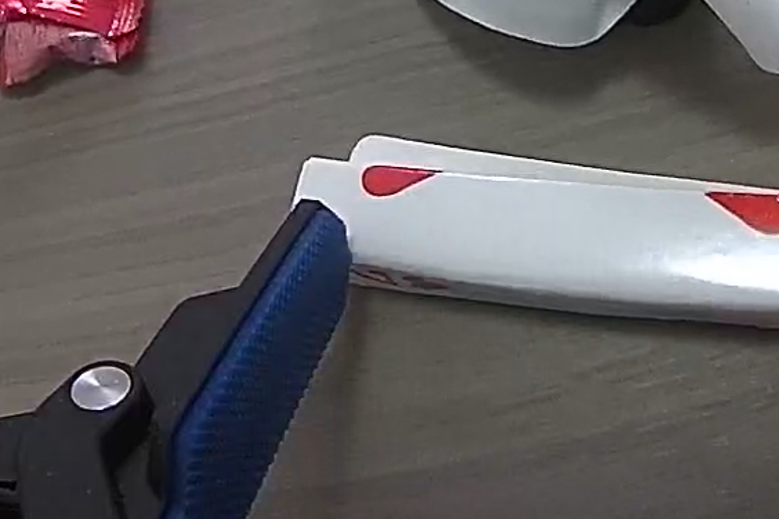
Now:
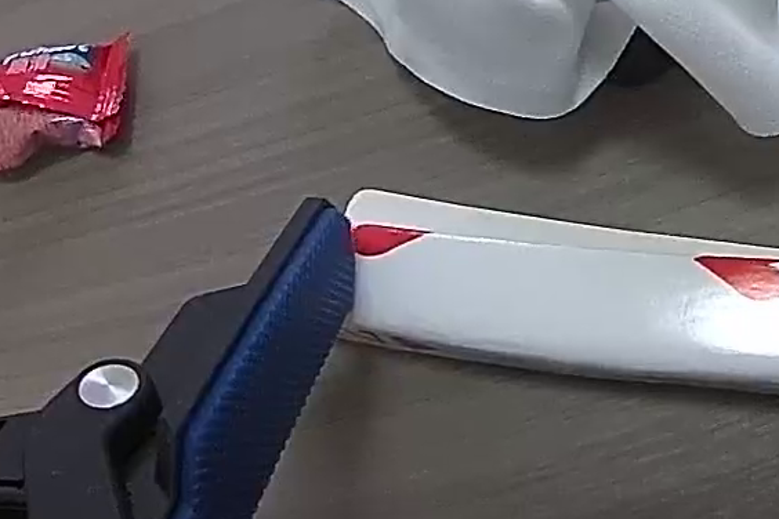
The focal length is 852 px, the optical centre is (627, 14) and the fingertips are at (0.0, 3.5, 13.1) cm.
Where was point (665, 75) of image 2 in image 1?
[683, 12]
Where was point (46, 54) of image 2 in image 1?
out of view
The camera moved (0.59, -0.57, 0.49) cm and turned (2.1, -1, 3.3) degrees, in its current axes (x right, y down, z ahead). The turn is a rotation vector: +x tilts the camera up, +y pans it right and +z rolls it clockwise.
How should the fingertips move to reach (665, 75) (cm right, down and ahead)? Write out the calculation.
Same point in image 1: (683, 12)
Lens distortion: small
Without the rotation = (683, 12) rotated by (-2.1, 1, -3.3) degrees = (699, 40)
Disparity in y = 40 - 75 = -35 px
Pixels from centre = 40 - 14 = 26 px
Depth = (focal length × move down - pixels from centre × move ahead) / disparity = (852 × (-0.57) - 26 × 0.49) / (-35) = (-485.64 - 12.74) / (-35) = -498.38 / (-35) = 14.2 cm
Right of the camera = (x - centre x) × depth / focal length = (665 - 627) × 14.2 / 852 = 0.6 cm
Down from the camera = (y - centre y) × depth / focal length = (75 - 14) × 14.2 / 852 = 1.0 cm
From the fingertips = (right, down, depth) - fingertips = (0.6, 1.0, 14.2) - (0.0, 3.5, 13.1) = (0.6, -2.5, 1.1) cm
Between the fingers? no
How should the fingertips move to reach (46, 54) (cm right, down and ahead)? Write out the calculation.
Same point in image 1: out of view, so can't triangulate
Estimated depth ≈ 14.9 cm
Right of the camera ≈ -12.2 cm
Down from the camera ≈ 0.9 cm
From the fingertips = (right, down, depth) - fingertips = (-12.2, 0.9, 14.9) - (0.0, 3.5, 13.1) = (-12.2, -2.6, 1.8) cm
Between the fingers? no
